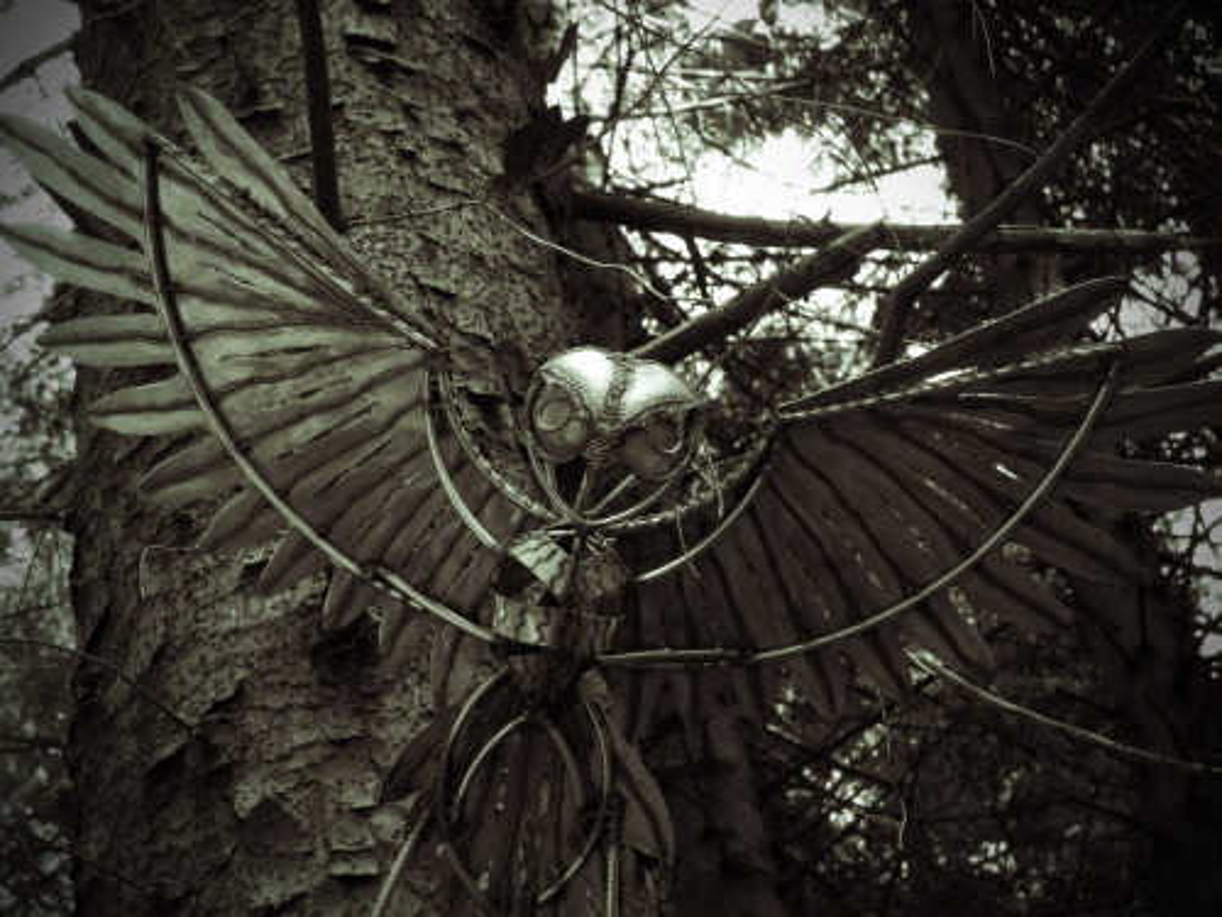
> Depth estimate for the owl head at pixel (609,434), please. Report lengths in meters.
The owl head at pixel (609,434) sits about 1.117 meters away.
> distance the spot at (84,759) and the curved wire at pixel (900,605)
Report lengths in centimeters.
Approximately 76.5 centimeters.
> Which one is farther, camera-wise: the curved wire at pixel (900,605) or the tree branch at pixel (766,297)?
It's the tree branch.
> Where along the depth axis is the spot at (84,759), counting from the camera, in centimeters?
About 147.1 centimeters from the camera.
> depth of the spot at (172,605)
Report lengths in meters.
1.443 meters.
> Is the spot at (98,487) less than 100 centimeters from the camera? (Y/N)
N
